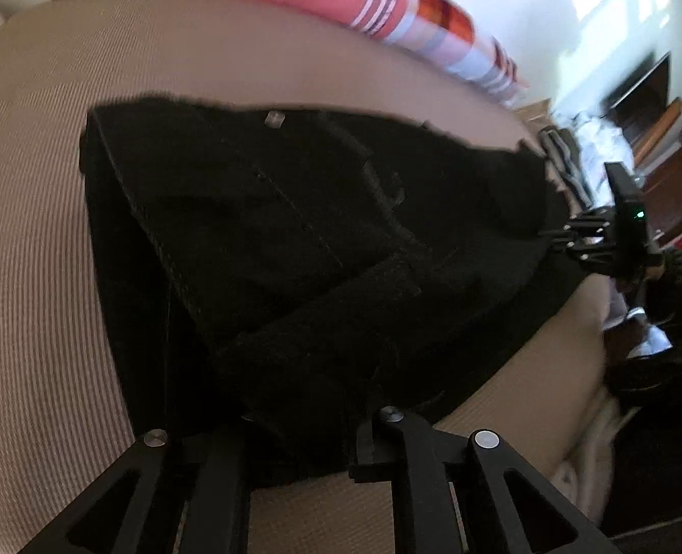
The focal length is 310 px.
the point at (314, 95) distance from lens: 27 centimeters
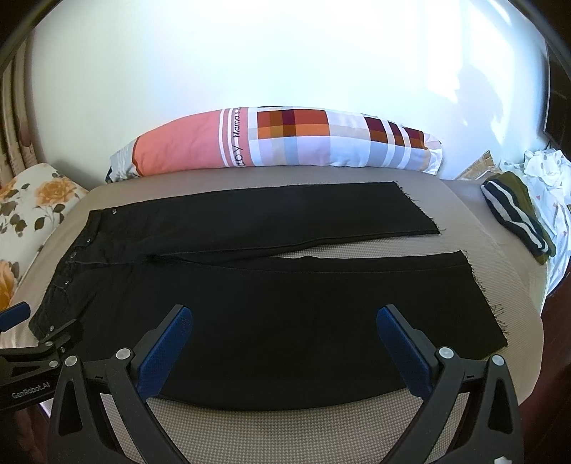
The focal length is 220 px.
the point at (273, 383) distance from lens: 18 centimeters
